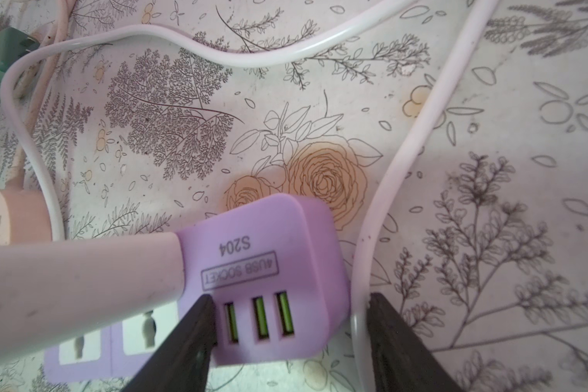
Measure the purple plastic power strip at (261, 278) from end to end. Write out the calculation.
Actual size: about 6.1 cm
Opposite edges: (185, 286), (344, 270)
Apparent size = sqrt((344 - 185)^2 + (286 - 270)^2) = 160 px
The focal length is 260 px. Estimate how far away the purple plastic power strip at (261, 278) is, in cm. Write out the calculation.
Distance = focal length * actual size / apparent size = 260 * 6.1 / 160 = 9.9 cm
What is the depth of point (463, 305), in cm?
8.9
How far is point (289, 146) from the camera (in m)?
0.128
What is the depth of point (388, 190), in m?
0.104
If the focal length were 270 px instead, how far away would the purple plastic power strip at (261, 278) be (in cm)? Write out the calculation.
Distance = focal length * actual size / apparent size = 270 * 6.1 / 160 = 10.3 cm
